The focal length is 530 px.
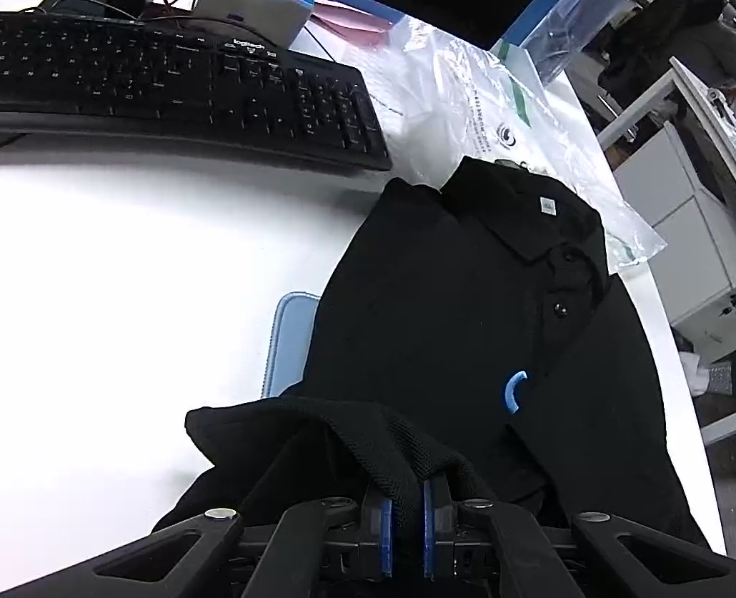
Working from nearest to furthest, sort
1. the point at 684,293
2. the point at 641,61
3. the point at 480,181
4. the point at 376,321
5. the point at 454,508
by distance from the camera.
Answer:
the point at 454,508, the point at 376,321, the point at 480,181, the point at 684,293, the point at 641,61

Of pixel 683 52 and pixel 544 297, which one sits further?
pixel 683 52

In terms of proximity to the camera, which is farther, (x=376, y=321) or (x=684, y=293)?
(x=684, y=293)

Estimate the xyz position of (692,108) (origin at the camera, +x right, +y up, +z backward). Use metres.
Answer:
(1.048, 0.661, -1.456)

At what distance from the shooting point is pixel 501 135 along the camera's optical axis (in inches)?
19.83

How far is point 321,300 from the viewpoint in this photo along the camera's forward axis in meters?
0.311

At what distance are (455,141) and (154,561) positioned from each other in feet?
1.375

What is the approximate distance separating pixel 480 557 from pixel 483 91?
1.632 ft

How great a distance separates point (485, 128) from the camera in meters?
0.485

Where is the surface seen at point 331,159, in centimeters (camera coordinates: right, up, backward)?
(-2.7, 9.8, -36.7)

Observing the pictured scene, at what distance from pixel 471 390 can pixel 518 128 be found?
339 millimetres

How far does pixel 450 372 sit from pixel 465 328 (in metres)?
0.033

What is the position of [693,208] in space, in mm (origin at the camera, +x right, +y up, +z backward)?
(986, 302, -1411)

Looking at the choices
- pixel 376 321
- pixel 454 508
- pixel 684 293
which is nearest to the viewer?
pixel 454 508

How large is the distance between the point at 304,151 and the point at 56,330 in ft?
0.655

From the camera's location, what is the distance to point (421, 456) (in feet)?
0.401

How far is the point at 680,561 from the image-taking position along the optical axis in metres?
0.069

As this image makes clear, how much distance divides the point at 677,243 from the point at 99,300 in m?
1.614

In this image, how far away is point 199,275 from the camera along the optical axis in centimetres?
30.0

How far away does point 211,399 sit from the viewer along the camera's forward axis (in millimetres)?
269

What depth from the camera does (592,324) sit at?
0.363 metres

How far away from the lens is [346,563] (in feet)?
0.309

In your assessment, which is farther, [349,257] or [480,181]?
[480,181]
